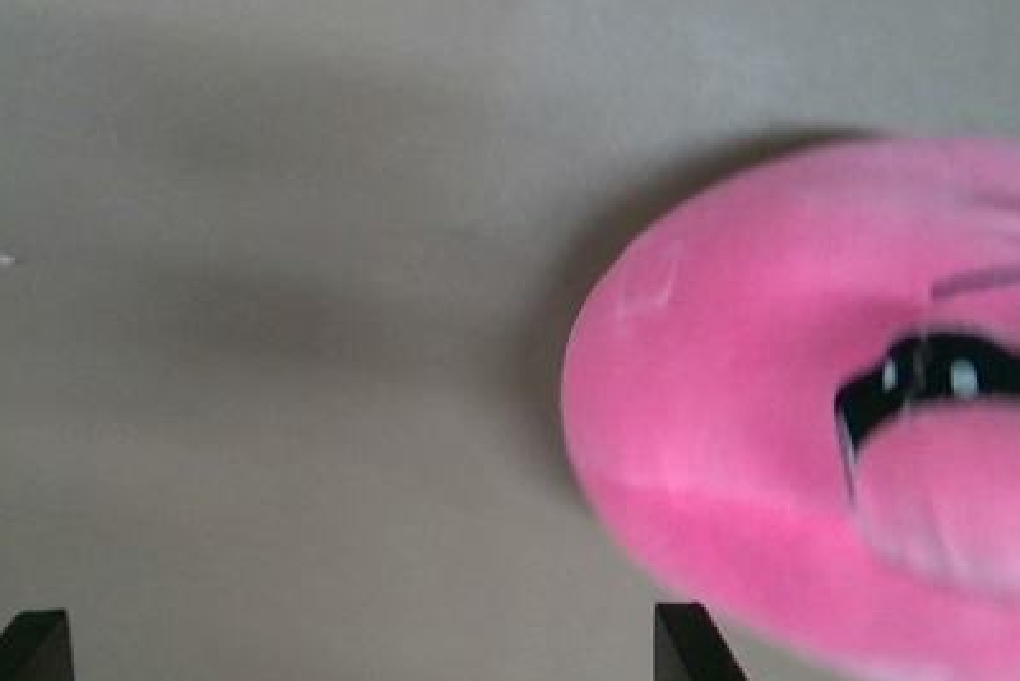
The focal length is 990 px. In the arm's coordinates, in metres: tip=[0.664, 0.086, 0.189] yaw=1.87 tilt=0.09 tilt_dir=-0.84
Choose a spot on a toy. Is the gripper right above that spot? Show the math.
Toy: at (901, 401)
Where the gripper would land: (436, 351)
Gap right in the picture ~ 0.100 m
Gap up in the picture ~ 0.027 m, after correcting for the viewing angle (in raw pixels, the point is below the landing spot)
Picture right, in the arm's axes = (cos(yaw), sin(yaw)) = (cos(1.87), sin(1.87)) = (-0.295, 0.956)
Picture up, in the arm's axes = (-sin(yaw), cos(yaw)) = (-0.956, -0.295)
Move = gap right * picture right + gap up * picture up = 0.100 * (-0.295, 0.956) + 0.027 * (-0.956, -0.295) = (-0.055, 0.088) m
Goal = tip + move = (0.664, 0.086) + (-0.055, 0.088) = (0.609, 0.174) m
Distance to move = sqrt((-0.055)**2 + 0.088**2) = 0.104 m
Lined up (within 0.02 m)? 0.104 >= 0.02, so no
